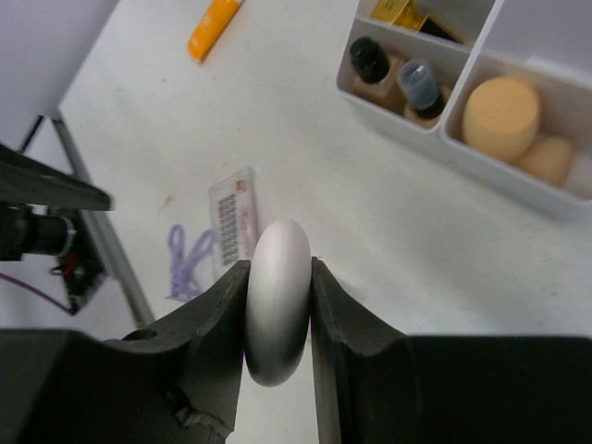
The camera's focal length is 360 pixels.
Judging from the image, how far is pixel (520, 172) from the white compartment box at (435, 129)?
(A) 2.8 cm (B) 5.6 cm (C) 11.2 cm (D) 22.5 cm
B

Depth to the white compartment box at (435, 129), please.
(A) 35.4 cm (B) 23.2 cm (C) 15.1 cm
B

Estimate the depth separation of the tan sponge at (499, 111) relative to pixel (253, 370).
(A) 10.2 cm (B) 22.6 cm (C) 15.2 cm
A

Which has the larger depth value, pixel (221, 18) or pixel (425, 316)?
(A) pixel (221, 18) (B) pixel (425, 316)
A

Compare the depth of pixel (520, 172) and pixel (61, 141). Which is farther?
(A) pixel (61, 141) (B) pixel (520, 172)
A

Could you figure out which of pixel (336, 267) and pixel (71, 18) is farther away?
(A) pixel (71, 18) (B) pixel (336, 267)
A

